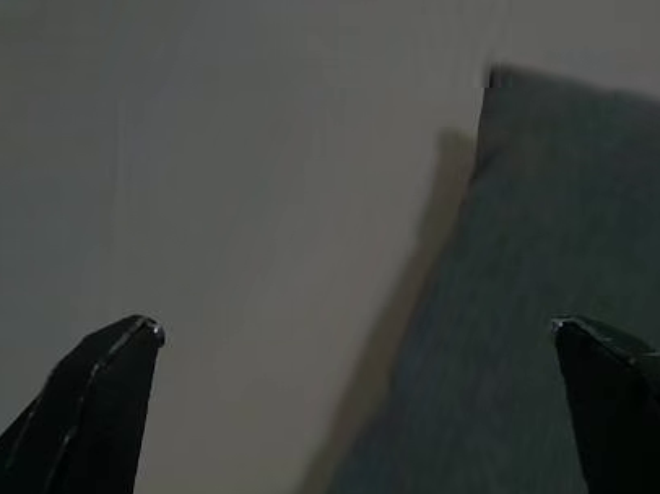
From the viewpoint of this shot, is point (438, 30) under 30 cm away? Write 1 for yes and 0 for no.
Answer: 0
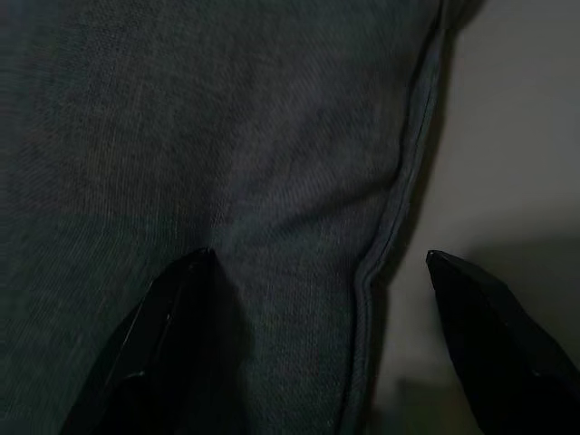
From the viewpoint of this shot, is point (18, 44) under 20 cm away? Write 1 for yes and 0 for no.
Answer: 1
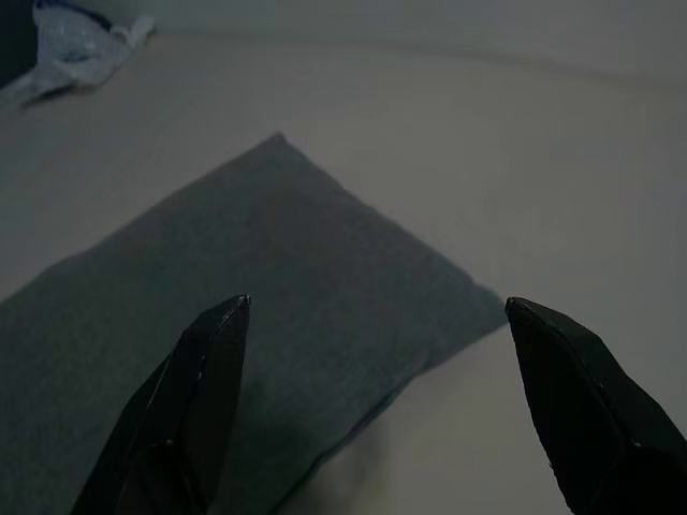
From the viewpoint of this shot, is point (307, 171) under 70 cm away? Write 1 for yes and 0 for no.
Answer: 1
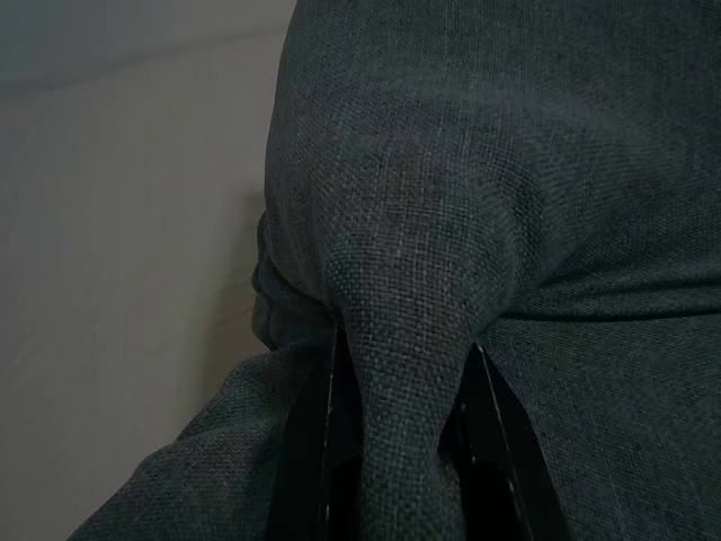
From the viewpoint of this shot, is point (700, 87) under 5 cm away? Write 1 for yes and 0 for no.
Answer: 0
